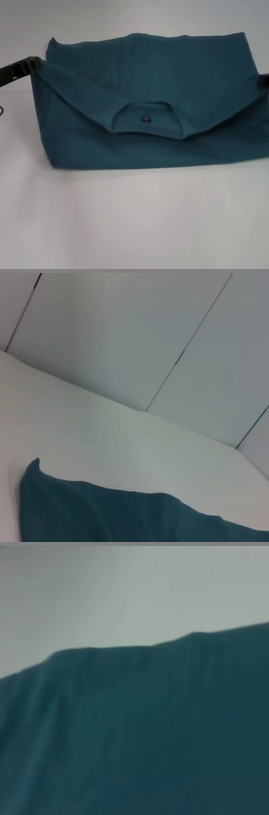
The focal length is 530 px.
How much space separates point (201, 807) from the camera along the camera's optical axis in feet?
1.153

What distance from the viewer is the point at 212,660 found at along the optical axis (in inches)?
18.16

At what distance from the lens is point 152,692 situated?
0.460 meters

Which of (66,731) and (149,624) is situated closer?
(66,731)

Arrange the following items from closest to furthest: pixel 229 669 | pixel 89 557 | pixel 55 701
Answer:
1. pixel 229 669
2. pixel 55 701
3. pixel 89 557

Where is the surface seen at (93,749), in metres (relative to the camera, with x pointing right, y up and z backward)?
(-0.034, -0.056, -0.435)

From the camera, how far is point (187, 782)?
372 mm

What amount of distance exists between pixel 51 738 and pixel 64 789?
65 mm

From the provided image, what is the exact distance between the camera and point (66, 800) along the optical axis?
404 mm

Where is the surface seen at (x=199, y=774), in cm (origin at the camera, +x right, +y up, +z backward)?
(4.5, -6.5, -37.2)

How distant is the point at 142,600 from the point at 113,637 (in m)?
0.066

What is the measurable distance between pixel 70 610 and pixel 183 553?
0.155 m

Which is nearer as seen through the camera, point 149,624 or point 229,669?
point 229,669

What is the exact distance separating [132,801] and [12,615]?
0.393 m

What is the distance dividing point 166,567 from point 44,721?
25.6 cm

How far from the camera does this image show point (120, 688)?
0.482 metres

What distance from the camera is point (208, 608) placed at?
52.8cm

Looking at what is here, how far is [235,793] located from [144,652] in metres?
0.196

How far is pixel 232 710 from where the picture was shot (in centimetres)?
40.6

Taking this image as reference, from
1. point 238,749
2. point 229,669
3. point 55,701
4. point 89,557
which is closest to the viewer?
point 238,749

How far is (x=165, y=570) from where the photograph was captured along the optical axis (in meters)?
0.625

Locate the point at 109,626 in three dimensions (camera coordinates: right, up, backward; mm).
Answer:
(-27, 59, -576)
